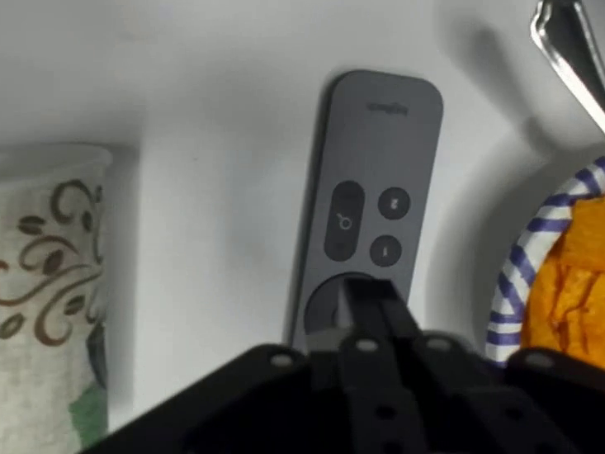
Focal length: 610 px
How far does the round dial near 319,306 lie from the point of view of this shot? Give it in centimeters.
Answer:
approximately 24.8 cm
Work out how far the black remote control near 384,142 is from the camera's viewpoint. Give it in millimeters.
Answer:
approximately 244 mm
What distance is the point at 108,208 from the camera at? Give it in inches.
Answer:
approximately 9.3 in
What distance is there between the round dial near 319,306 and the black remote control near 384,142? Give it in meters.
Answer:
approximately 0.071 m
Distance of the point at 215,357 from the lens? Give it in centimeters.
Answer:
approximately 25.1 cm
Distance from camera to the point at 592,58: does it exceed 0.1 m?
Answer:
yes
